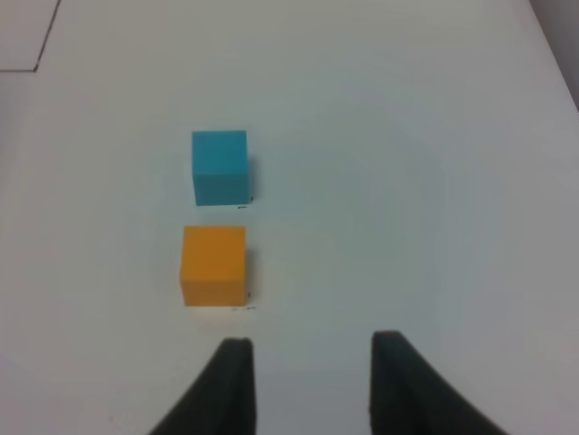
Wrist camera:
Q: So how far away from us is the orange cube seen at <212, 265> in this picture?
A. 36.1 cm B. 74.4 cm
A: A. 36.1 cm
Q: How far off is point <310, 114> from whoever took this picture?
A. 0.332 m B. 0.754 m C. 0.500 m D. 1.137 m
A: C. 0.500 m
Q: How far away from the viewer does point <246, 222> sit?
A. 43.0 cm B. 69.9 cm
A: A. 43.0 cm
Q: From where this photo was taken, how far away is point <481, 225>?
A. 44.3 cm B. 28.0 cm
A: A. 44.3 cm
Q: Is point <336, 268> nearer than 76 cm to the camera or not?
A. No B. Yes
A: B. Yes
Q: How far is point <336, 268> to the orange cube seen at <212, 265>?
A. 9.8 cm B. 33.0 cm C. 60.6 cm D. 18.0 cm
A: A. 9.8 cm
